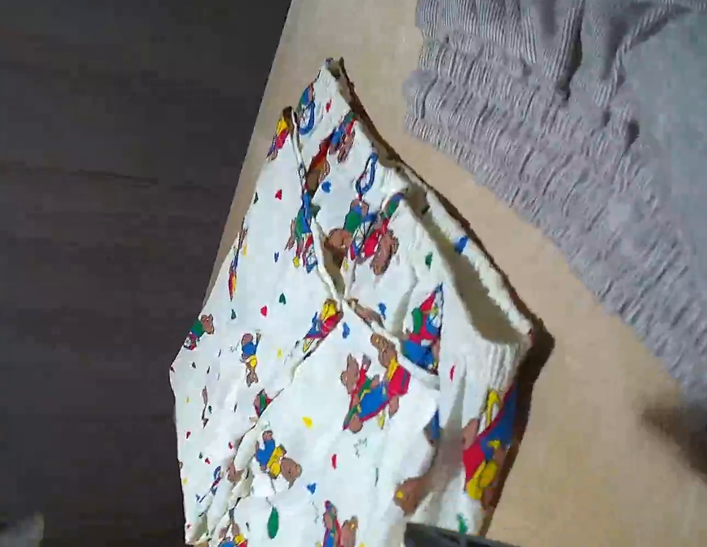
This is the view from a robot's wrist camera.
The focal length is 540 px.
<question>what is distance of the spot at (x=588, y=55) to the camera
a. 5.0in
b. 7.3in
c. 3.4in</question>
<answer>b.</answer>
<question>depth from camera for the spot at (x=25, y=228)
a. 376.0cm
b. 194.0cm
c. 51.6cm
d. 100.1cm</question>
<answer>d.</answer>
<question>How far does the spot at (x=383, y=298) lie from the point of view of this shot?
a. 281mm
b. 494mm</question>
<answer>a.</answer>
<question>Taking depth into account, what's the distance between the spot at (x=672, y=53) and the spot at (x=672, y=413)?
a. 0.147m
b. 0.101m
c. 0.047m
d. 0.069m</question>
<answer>b.</answer>
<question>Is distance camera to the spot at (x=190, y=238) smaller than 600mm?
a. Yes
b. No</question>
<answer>b.</answer>
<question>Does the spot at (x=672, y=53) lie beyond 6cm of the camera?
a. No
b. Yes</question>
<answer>b.</answer>
